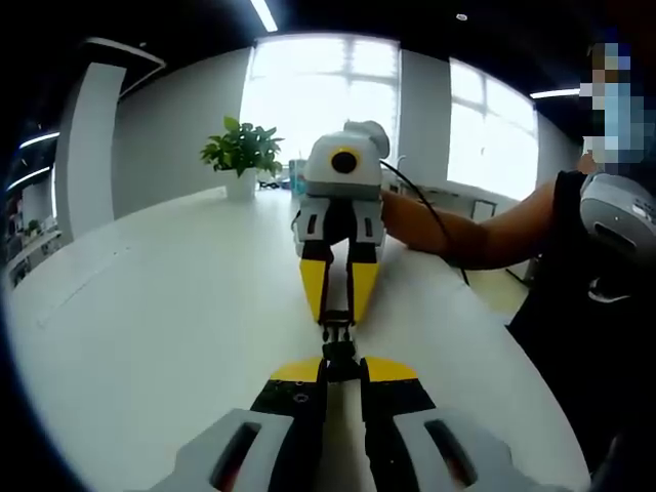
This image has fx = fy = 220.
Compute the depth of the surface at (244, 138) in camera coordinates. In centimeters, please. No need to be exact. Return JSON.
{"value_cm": 69}
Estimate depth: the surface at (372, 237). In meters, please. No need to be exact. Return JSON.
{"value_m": 0.19}
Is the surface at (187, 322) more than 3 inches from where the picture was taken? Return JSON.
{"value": true}
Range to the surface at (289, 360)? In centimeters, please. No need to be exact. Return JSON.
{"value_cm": 14}
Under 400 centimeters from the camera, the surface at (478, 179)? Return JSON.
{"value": true}
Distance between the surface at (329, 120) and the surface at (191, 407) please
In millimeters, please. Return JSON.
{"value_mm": 2287}
